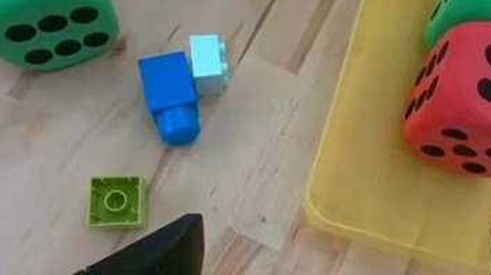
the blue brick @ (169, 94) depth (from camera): 30.7 centimeters
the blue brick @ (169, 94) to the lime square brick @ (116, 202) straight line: 7.7 centimeters
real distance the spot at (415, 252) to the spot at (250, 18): 22.0 centimeters
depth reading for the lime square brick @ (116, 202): 29.7 centimeters
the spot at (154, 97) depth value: 30.7 centimeters
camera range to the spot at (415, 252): 30.4 centimeters
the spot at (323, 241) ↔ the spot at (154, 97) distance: 15.1 centimeters
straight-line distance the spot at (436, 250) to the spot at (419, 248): 1.6 centimeters
